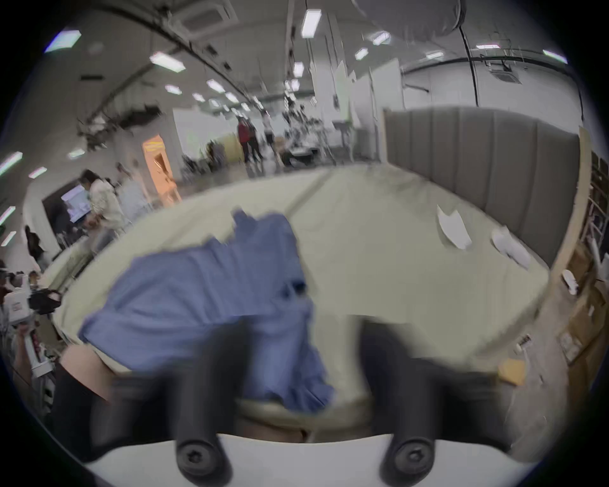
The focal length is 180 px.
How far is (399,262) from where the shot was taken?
316 millimetres

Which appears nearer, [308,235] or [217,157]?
[308,235]

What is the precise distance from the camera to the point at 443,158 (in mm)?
547

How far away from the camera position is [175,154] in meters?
5.337

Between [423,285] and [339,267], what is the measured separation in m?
0.159

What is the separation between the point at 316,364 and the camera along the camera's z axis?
19.2cm

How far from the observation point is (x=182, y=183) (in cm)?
582.7

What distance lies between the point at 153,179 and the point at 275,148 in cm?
540.3

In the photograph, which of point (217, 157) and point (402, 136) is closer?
point (402, 136)

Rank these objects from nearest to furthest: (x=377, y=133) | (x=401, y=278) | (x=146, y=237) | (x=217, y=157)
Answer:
(x=401, y=278) < (x=146, y=237) < (x=377, y=133) < (x=217, y=157)

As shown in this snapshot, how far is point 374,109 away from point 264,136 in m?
4.334

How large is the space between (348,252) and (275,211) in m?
0.344

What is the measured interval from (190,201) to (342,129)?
3295 mm

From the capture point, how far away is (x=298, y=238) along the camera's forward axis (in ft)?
1.453

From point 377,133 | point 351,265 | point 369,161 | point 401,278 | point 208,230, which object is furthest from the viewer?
point 369,161

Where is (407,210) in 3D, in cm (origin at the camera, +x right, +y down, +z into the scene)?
(30.5, -9.9, 47.4)

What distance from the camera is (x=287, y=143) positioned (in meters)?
3.687

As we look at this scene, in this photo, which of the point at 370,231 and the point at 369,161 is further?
the point at 369,161

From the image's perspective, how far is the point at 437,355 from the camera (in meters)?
0.162

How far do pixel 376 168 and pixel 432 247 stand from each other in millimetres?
775

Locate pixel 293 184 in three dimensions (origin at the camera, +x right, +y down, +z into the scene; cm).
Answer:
(-5.6, -30.0, 88.0)

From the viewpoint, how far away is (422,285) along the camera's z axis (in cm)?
26.0

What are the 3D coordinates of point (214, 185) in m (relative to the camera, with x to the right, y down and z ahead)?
(-2.525, -1.640, 4.479)
